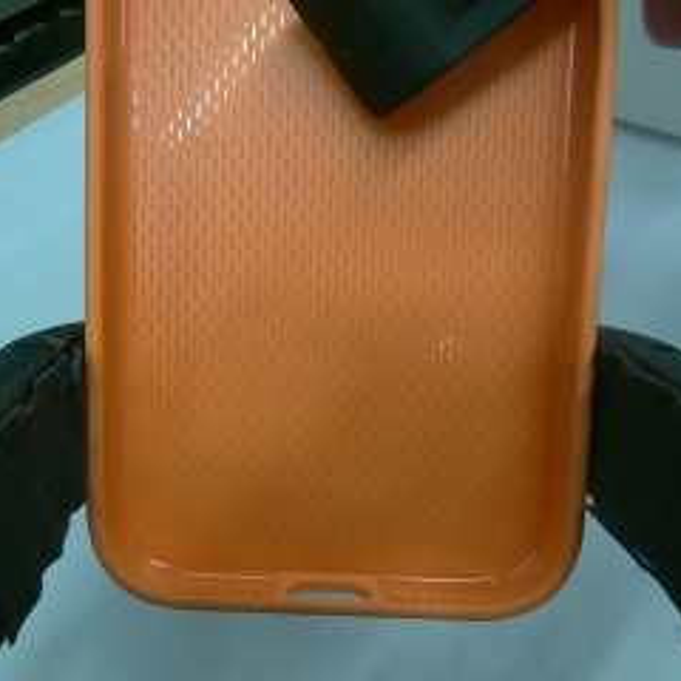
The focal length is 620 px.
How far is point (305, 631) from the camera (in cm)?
17.5
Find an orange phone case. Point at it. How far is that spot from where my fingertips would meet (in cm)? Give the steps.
Where the fingertips would meet: pixel (327, 382), depth ≈ 11.4 cm
Orange phone case: pixel (344, 256), depth ≈ 9.0 cm
Forward = object depth - fingertip depth = 9.0 - 11.4 = -2.4 cm
Right of the fingertips ≈ 0.1 cm
Down from the fingertips ≈ -2.0 cm
Distance = √(forward² + right² + down²) = √((-2.4)² + 0.1² + (-2.0)²) = 3.1 cm
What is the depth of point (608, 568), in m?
0.172
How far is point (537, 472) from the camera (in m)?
0.088
